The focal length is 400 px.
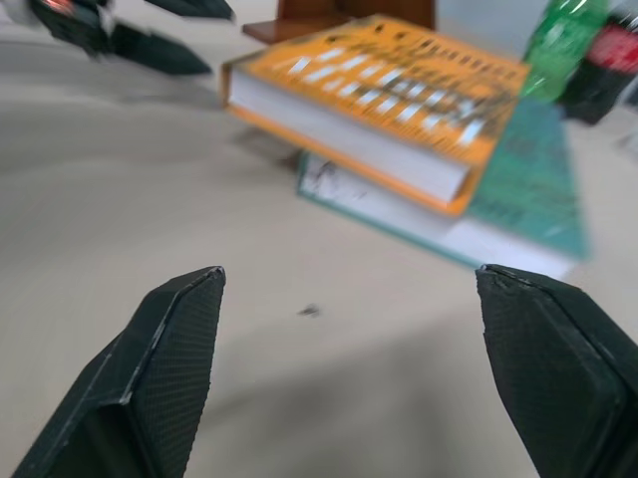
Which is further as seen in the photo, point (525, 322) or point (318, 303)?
point (318, 303)

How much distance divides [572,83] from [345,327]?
43.1 cm

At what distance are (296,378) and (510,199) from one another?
16.7 cm

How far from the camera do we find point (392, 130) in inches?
8.10

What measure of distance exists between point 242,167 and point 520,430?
0.226m

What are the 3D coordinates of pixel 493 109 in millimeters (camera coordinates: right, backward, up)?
(118, -257, 84)

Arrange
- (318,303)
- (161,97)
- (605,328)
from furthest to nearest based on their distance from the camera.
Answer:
(161,97)
(318,303)
(605,328)

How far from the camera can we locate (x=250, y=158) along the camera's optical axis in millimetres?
275

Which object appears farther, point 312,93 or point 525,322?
point 312,93

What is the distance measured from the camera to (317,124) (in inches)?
8.86

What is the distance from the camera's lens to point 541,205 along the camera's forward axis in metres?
0.235

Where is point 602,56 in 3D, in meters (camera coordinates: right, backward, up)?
(0.301, -0.408, 0.189)

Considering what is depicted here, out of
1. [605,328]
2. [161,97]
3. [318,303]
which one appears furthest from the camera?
[161,97]

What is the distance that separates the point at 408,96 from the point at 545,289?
0.197 meters

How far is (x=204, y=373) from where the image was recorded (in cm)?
8.6

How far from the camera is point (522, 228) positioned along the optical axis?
0.215 m

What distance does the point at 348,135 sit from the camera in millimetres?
218

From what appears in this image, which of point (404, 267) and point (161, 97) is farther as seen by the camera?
point (161, 97)

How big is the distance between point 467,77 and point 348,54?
92mm

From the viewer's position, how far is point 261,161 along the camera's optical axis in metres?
0.276

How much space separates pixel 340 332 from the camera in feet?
0.586

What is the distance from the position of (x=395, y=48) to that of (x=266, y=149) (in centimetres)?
13.9

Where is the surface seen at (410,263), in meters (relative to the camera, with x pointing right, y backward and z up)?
(0.055, -0.226, -0.015)
